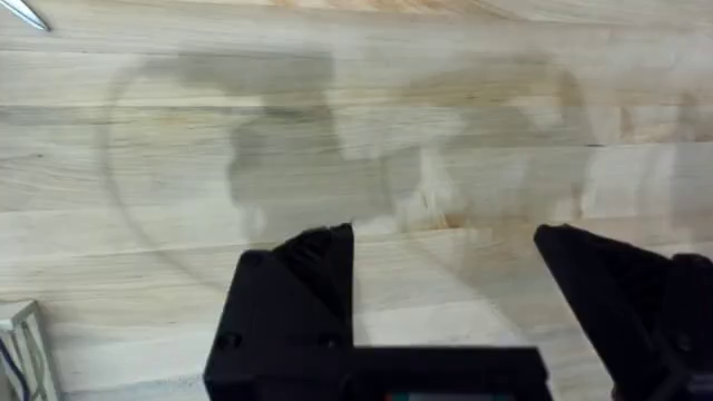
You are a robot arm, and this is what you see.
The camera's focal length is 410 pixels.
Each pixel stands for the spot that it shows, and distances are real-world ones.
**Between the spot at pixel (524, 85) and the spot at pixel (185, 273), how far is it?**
Just about 420 millimetres.

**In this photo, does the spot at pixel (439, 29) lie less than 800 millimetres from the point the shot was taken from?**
yes

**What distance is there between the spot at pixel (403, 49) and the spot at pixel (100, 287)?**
Just about 386 millimetres.

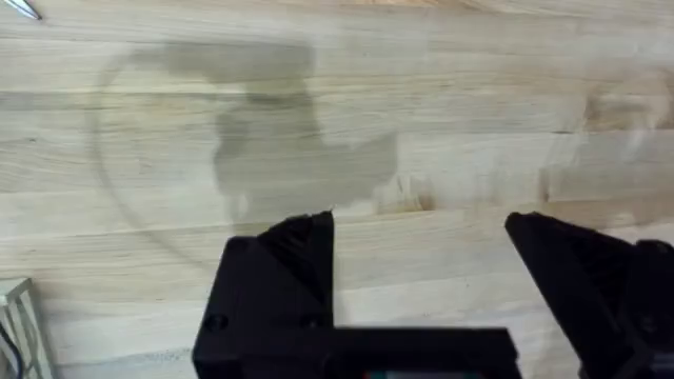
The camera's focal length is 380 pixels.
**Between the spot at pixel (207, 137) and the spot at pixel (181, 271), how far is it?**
Just about 148 millimetres.

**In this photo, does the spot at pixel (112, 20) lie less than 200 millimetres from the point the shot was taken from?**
no

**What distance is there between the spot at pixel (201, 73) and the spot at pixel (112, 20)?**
Just about 89 millimetres.

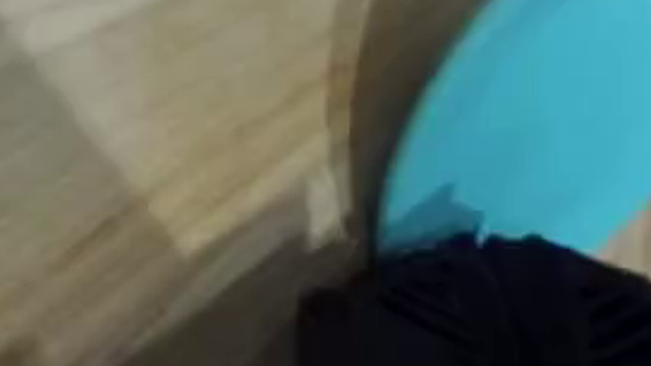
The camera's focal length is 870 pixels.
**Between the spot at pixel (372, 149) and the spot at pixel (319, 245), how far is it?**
Just about 22 millimetres.

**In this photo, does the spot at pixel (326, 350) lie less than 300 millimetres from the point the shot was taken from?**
yes

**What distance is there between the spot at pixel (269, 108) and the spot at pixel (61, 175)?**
Just about 44 millimetres.

